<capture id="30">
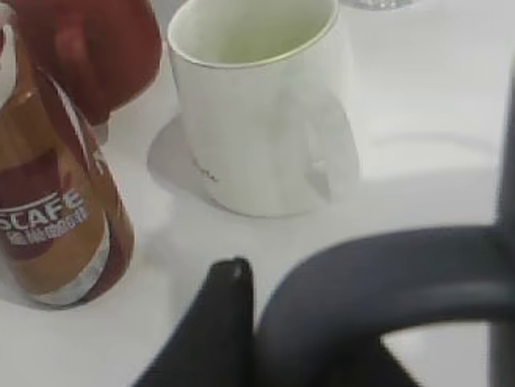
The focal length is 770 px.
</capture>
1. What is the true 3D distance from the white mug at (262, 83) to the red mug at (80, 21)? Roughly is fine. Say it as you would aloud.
Fifteen centimetres.
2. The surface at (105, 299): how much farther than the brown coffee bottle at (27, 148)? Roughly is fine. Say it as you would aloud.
Five centimetres.
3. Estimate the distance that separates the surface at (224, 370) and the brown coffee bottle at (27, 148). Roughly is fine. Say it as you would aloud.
Twenty-three centimetres.
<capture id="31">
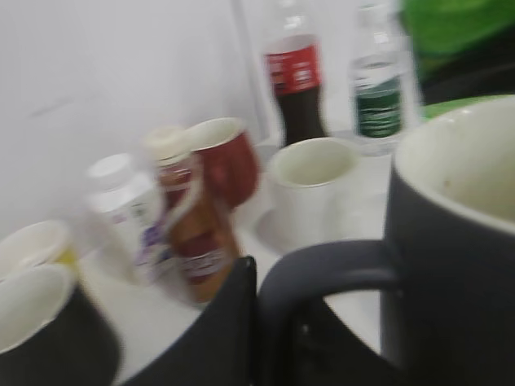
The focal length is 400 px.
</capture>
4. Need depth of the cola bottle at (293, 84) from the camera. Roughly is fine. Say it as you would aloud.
Forty-three centimetres.
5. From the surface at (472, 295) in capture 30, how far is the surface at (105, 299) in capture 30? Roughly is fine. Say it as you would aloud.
Twenty-eight centimetres.
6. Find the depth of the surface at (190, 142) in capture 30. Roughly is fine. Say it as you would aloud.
Thirty-seven centimetres.
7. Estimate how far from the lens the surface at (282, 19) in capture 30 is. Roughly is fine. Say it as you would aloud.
Thirty-seven centimetres.
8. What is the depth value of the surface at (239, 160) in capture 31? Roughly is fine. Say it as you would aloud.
Forty-six centimetres.
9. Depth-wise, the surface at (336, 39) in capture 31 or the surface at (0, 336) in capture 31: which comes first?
The surface at (0, 336) in capture 31.
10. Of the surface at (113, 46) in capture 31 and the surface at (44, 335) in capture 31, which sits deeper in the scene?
The surface at (113, 46) in capture 31.
